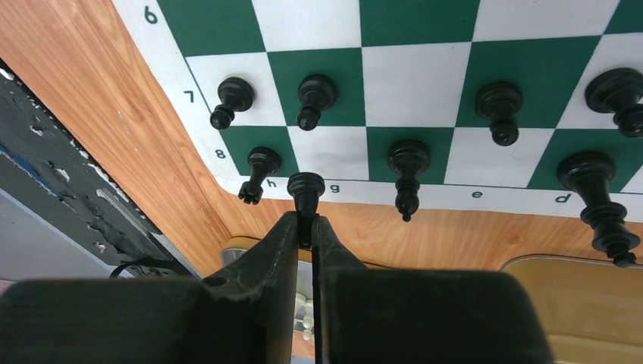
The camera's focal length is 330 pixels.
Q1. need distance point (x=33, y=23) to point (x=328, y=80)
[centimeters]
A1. roughly 13.1 cm

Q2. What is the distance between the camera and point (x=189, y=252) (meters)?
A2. About 0.298 m from the camera.

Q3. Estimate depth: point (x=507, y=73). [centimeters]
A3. Close to 11.4 cm.

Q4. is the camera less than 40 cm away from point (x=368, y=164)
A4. yes

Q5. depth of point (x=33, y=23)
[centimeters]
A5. Around 14.0 cm.

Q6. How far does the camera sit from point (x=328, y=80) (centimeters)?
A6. Depth: 12.9 cm.

